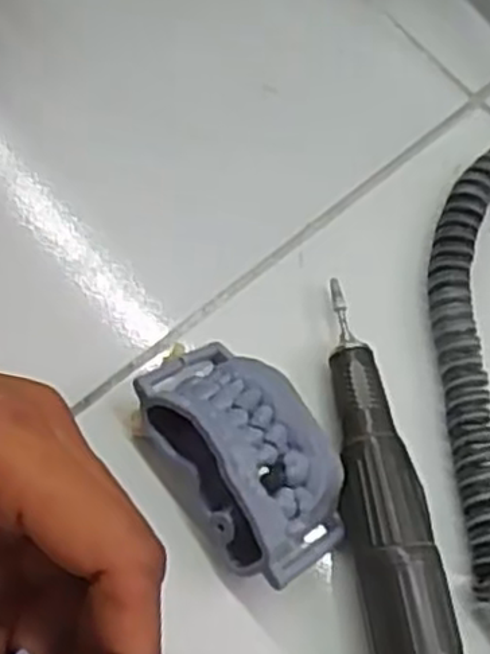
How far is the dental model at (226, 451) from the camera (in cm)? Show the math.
Edge pixels: (182, 353), (315, 563)
Physical size ≈ 8.4 cm
Size in pixels = √((315 - 182)² + (563 - 353)²) = 249 px
Focal length ≈ 890 px
Depth = focal length · physical size / size in pixels = 890 · 8.4 / 249 = 30.0 cm
